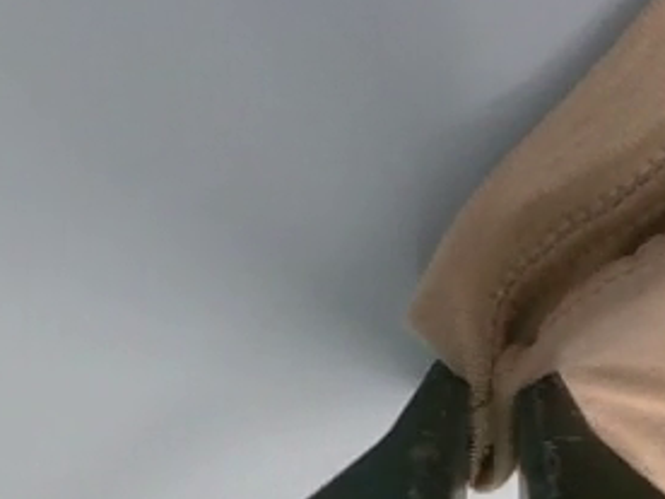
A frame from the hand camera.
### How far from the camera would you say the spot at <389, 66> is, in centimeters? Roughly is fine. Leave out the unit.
12

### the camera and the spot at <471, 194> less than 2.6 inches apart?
no

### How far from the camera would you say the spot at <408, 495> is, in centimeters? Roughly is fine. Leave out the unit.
9

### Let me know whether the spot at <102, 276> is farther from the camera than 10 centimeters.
yes

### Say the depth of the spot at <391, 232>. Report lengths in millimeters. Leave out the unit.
135

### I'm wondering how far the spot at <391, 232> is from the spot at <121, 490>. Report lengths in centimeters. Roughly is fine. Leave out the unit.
7

